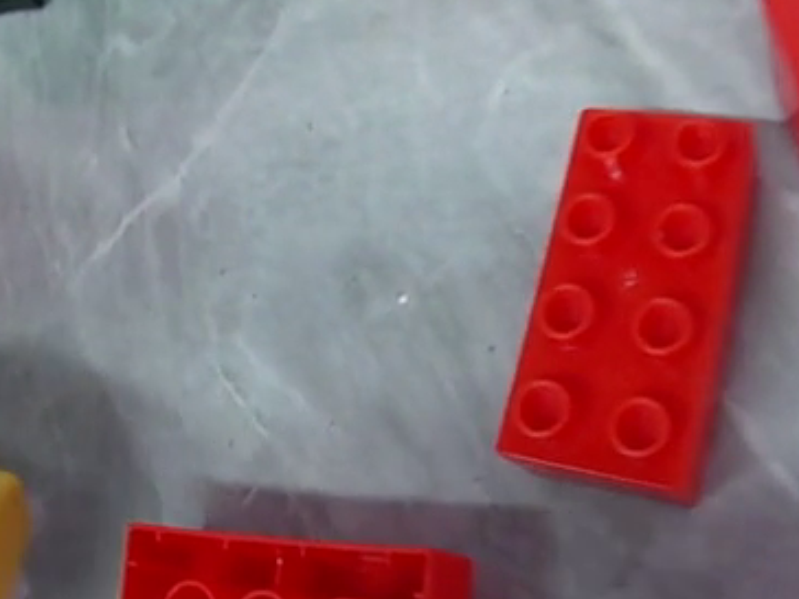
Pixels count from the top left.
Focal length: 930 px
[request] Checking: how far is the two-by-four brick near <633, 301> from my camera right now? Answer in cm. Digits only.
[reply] 14.7
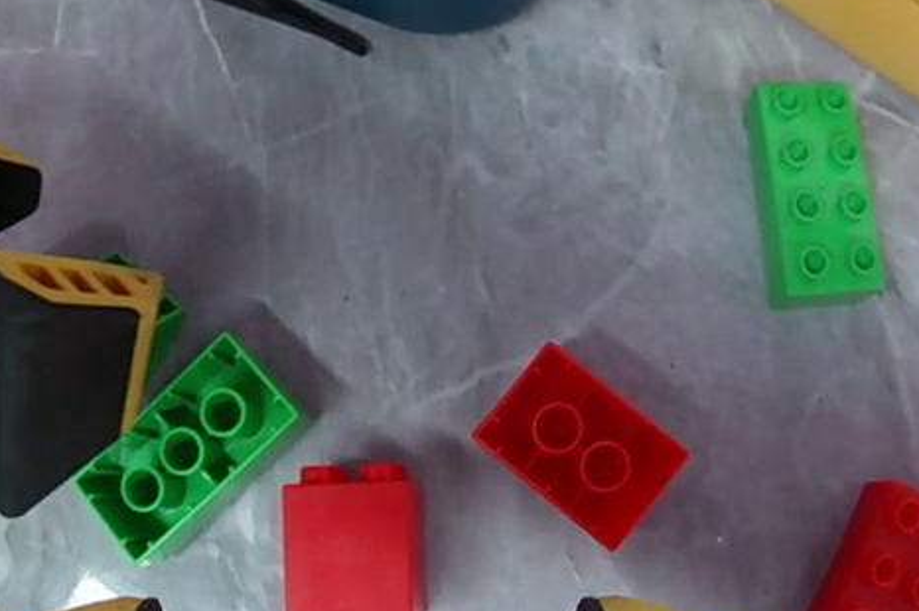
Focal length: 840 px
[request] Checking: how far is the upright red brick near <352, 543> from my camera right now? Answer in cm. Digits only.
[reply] 19.2
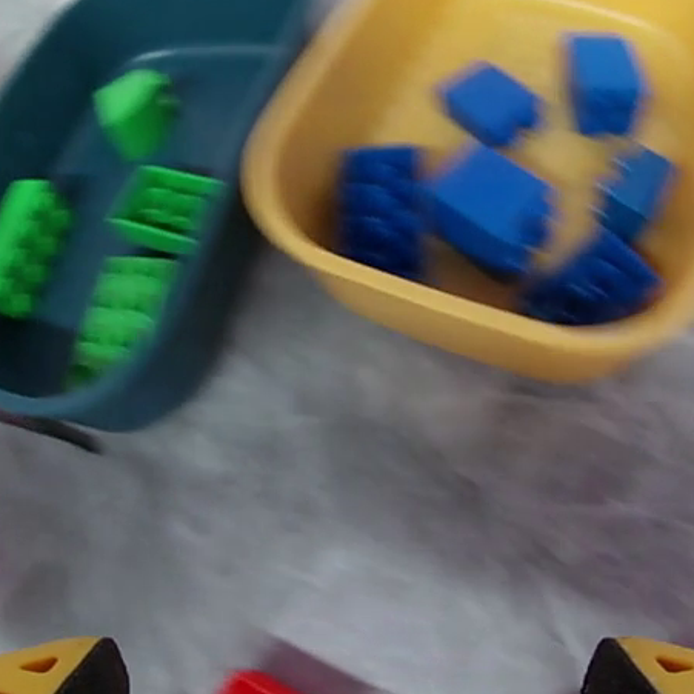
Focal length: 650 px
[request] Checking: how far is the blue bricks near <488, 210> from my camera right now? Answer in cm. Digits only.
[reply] 22.9
